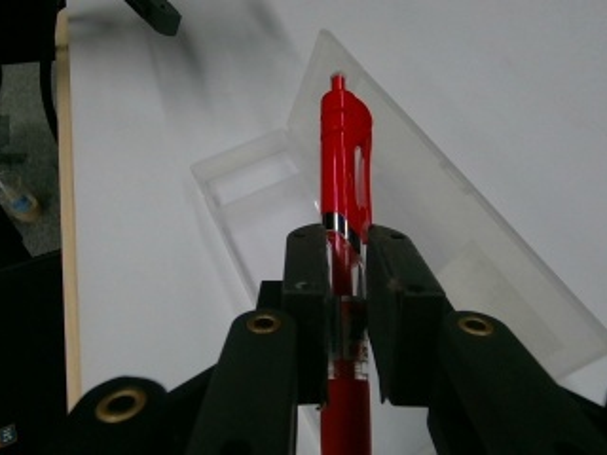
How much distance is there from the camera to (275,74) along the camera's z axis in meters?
0.347

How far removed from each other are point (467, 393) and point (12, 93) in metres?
1.832

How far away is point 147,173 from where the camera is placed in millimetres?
300

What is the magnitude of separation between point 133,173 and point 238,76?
0.122 meters

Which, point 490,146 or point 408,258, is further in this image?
point 490,146

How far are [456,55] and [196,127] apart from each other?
22.4cm

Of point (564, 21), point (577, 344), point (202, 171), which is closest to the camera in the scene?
point (577, 344)

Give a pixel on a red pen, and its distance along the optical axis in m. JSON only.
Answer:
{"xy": [344, 179], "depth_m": 0.099}

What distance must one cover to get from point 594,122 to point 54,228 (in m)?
1.240

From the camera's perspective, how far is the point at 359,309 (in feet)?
0.282

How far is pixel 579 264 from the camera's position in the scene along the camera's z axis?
243 millimetres

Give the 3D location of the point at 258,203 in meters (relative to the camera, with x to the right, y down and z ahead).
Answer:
(-0.030, -0.016, 0.279)

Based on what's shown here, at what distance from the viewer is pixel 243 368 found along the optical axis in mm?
55

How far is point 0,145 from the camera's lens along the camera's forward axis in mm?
1326

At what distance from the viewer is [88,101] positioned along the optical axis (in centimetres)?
34.4

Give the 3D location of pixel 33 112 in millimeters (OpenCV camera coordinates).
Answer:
(-925, -393, 1399)

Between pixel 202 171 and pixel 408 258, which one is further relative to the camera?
pixel 202 171

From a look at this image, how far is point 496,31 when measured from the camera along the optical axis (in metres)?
0.360
